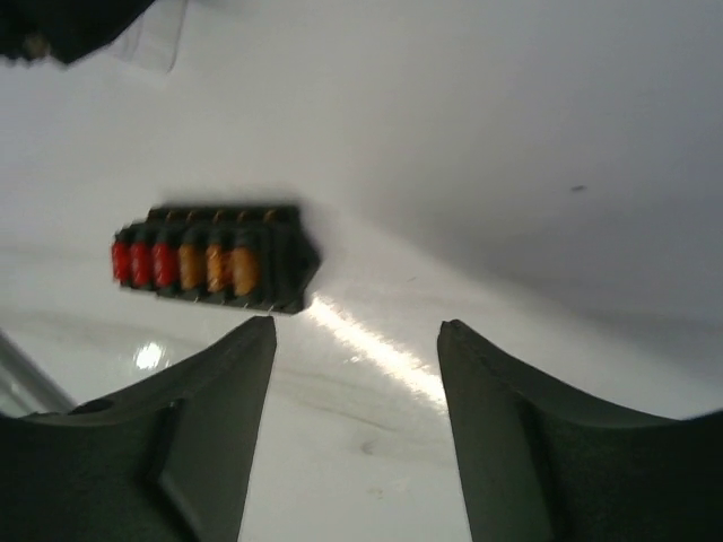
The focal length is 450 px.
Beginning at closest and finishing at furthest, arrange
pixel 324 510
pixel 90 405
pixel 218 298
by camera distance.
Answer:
pixel 90 405 < pixel 218 298 < pixel 324 510

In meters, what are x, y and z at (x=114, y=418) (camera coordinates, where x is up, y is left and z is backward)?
(-0.021, 0.037, -0.065)

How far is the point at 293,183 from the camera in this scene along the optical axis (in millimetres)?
211

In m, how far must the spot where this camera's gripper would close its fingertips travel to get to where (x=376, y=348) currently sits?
0.061

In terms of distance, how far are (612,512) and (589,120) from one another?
13.8 cm

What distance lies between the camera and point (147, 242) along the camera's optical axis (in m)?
0.215

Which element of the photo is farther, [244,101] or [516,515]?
[244,101]

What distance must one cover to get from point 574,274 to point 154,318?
9.25 inches

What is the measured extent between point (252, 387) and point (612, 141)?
14.3 cm

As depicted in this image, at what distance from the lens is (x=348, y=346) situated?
0.214 meters

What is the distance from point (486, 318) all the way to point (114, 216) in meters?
0.229

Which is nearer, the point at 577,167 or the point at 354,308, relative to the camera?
the point at 577,167

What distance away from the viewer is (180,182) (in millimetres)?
243

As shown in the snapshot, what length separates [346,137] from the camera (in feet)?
0.641

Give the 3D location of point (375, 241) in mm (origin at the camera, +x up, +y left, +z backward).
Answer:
(15, -5, -198)

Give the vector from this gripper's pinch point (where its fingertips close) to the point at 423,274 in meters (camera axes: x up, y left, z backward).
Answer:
(0.018, -0.031, -0.042)

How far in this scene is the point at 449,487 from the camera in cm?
20.3

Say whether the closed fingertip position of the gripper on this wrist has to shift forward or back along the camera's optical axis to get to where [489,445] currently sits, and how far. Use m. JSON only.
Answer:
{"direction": "back", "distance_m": 0.054}

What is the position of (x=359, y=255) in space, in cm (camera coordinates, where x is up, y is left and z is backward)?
(0.8, 0.2, -20.2)

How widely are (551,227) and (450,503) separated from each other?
0.435 ft

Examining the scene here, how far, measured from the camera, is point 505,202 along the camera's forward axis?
0.561 ft

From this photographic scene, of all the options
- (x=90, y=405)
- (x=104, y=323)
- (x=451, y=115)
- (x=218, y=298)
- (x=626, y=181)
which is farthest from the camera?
(x=104, y=323)

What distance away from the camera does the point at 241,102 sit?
0.710 feet

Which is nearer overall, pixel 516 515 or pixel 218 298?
pixel 516 515

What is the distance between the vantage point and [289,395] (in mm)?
235

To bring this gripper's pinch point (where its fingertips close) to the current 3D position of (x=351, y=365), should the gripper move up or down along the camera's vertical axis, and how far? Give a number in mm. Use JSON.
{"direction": "down", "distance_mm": 26}

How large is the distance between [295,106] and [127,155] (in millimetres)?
121
